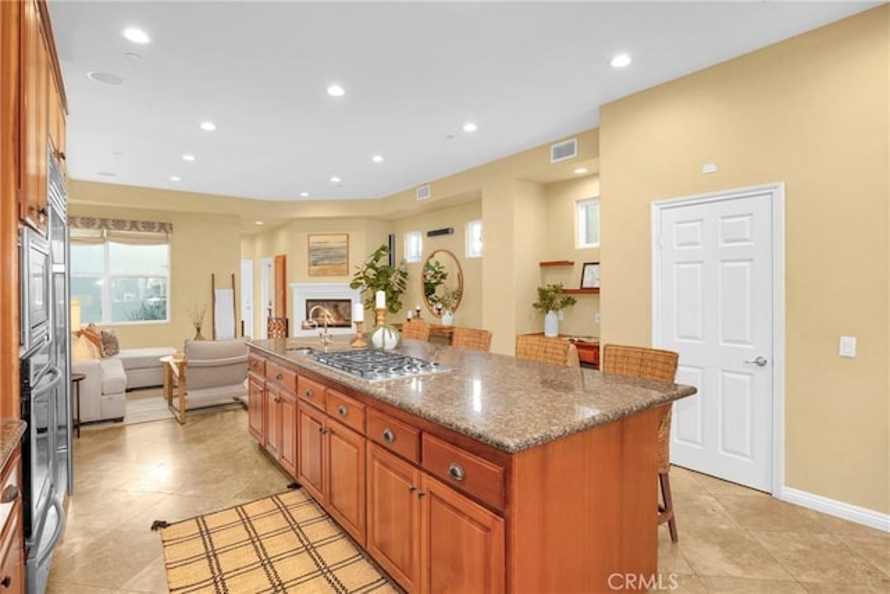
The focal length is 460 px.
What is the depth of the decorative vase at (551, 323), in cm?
566.0
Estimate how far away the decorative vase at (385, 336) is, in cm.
340.8
